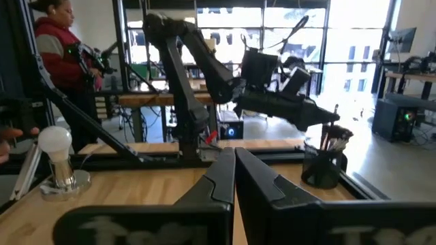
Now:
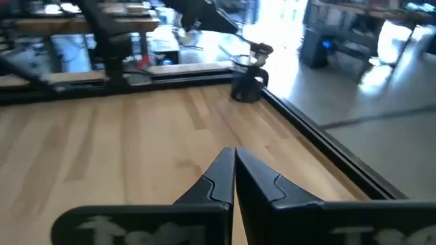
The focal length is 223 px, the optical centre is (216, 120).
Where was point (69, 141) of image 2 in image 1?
hidden
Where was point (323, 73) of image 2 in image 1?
[408, 148]
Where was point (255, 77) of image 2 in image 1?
[332, 161]
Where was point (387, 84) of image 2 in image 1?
out of view
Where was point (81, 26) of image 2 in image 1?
[163, 101]
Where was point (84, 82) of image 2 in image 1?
[161, 154]
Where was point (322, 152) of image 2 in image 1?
out of view
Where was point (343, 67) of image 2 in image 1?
[433, 141]
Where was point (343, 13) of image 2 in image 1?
[426, 83]
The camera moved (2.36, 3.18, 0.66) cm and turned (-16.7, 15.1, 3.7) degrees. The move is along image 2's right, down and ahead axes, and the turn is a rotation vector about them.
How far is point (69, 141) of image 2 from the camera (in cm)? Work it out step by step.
Match in image 1: hidden, so can't triangulate
Depth ≈ 40.9 cm
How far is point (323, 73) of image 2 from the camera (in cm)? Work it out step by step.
Match in image 1: (408, 148)
Lens distortion: small
Without the rotation = (408, 148) rotated by (16.7, -15.1, -3.7) degrees = (324, 74)
Disparity in x = 324 - 323 = 1 px, too small to triangulate
Depth ≈ 307.7 cm
